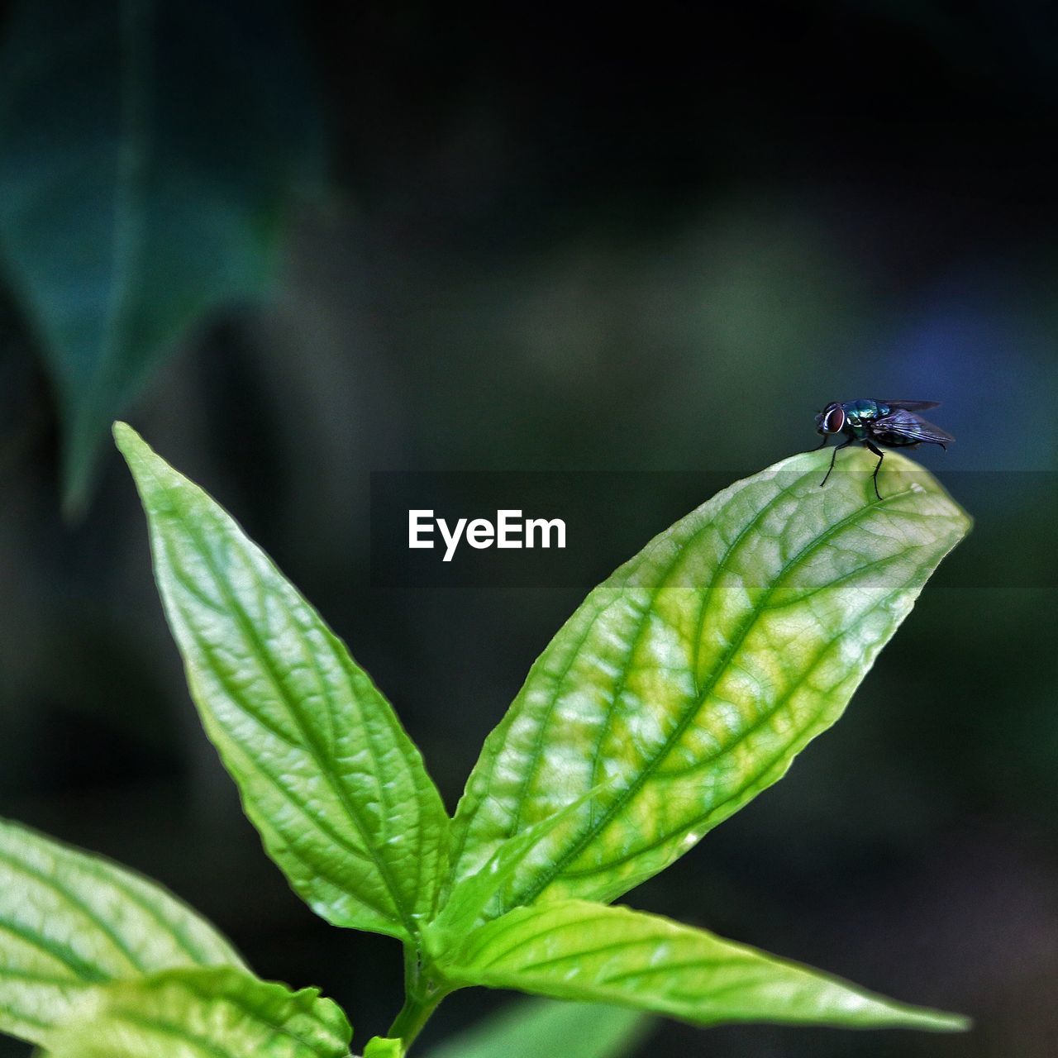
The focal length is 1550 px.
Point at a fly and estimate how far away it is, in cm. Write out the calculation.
Position in the image: (879, 427)
Endpoints: (816, 430), (950, 434)
Apparent size = sqrt((950 - 816)^2 + (434 - 430)^2) = 134 px
Real size ≈ 1.1 cm
Depth = focal length * real size / apparent size = 1550 * 1.1 / 134 = 12.7 cm
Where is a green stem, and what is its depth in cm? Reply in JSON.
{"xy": [415, 1000], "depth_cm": 9.7}
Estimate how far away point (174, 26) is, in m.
0.190
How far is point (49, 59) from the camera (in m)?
0.187
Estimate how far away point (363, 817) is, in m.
0.098
